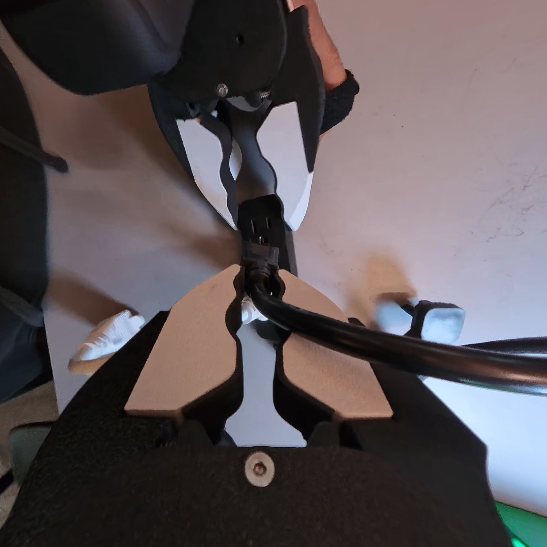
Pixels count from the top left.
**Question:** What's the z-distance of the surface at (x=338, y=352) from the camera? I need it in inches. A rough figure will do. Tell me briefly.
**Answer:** The surface at (x=338, y=352) is at a depth of 3 inches.

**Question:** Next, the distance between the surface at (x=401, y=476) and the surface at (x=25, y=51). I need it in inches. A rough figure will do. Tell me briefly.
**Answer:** The surface at (x=401, y=476) and the surface at (x=25, y=51) sit about 5 inches from each other.

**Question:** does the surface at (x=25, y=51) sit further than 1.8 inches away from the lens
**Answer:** Yes

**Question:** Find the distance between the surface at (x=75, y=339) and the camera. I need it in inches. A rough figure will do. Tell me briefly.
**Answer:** In camera coordinates, the surface at (x=75, y=339) has a depth of 9 inches.

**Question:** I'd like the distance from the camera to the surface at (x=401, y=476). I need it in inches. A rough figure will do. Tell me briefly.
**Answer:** Relative to the camera, the surface at (x=401, y=476) sits at a depth of 2 inches.

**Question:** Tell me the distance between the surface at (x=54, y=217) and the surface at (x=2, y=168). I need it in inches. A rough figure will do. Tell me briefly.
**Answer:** The surface at (x=2, y=168) lies at a distance from the surface at (x=54, y=217) of about 2 inches.

